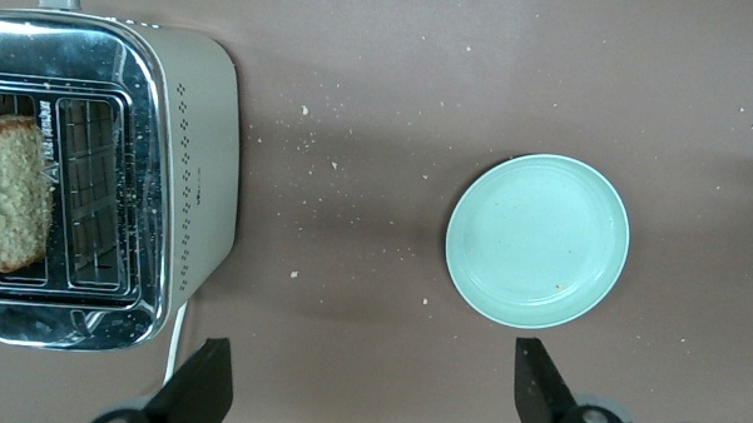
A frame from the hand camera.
Looking at the slice and the toaster, the one lying closer to the gripper's fingertips is the toaster.
The horizontal direction the mint-green plate located at (539, 232) must move in the image to reach the toaster is left.
the mint-green plate located at (539, 232) is the destination; in depth from the camera, the slice goes farther
Considering only the image's vertical axis, the way the toaster lies from the mint-green plate located at (539, 232) is up.
